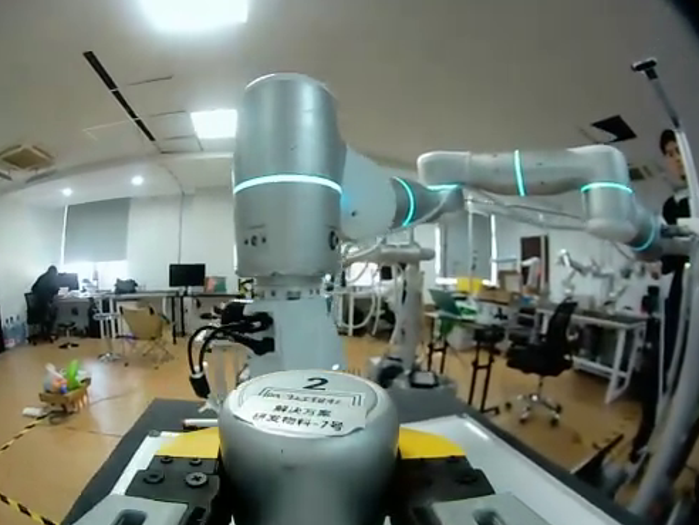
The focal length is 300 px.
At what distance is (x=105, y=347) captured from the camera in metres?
3.140

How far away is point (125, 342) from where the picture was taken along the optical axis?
3.577 meters

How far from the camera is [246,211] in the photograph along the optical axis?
22.8 cm

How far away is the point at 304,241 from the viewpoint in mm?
226

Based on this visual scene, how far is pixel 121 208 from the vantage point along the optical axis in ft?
13.191

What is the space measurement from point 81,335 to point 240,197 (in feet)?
17.572

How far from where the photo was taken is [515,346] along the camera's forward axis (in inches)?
80.65

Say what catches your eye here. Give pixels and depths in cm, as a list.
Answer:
- probe (310, 504): 5.5 cm

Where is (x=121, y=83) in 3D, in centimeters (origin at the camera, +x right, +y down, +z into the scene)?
(-174.4, -155.8, 158.4)

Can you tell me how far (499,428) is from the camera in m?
0.448

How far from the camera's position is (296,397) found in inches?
3.03

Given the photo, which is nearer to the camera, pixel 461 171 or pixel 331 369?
pixel 331 369

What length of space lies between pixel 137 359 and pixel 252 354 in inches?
151.24

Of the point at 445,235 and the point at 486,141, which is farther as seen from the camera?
the point at 445,235

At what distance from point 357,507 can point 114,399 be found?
2812mm

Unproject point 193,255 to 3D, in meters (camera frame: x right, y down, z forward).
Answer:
(-2.511, -0.170, 4.439)

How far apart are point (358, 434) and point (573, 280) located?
3725 millimetres
